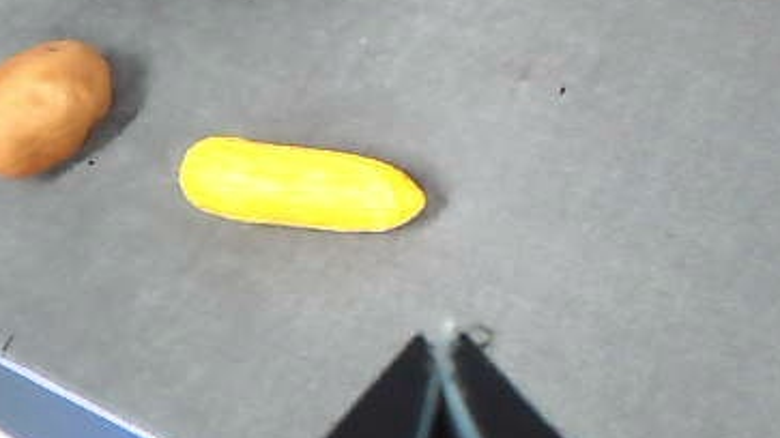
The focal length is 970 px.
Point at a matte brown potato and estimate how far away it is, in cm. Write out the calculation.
Position in the image: (31, 108)
Edge pixels: (3, 61), (68, 159)
Size in pixels = sqrt((68 - 3)^2 + (159 - 61)^2) = 118 px
True size: about 6.5 cm
Distance = focal length * true size / size in pixels = 970 * 6.5 / 118 = 53.4 cm
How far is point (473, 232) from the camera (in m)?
0.501
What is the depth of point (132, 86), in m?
0.593
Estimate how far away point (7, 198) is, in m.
0.572
